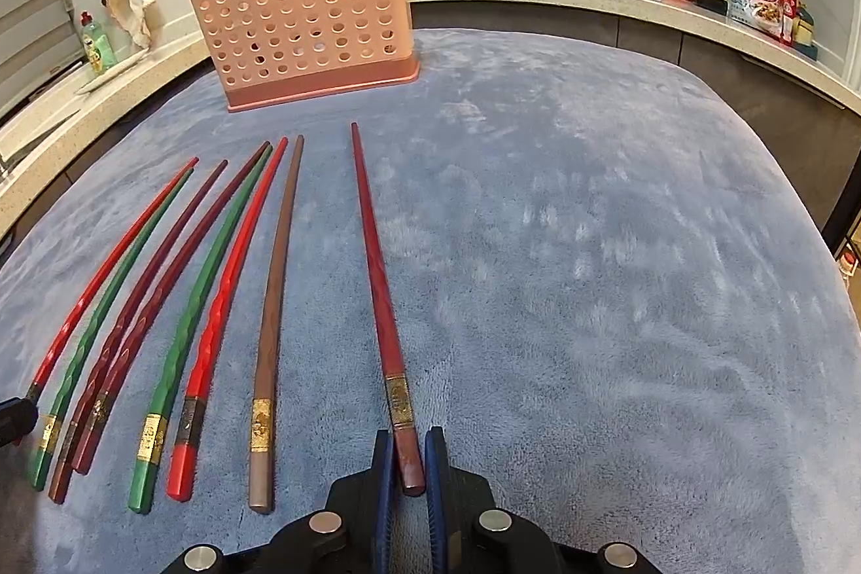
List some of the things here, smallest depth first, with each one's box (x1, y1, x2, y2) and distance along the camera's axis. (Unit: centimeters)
- bright red chopstick: [166, 137, 288, 501]; 12.0 cm
- brown chopstick: [248, 135, 304, 513]; 12.2 cm
- green chopstick: [128, 148, 273, 514]; 13.1 cm

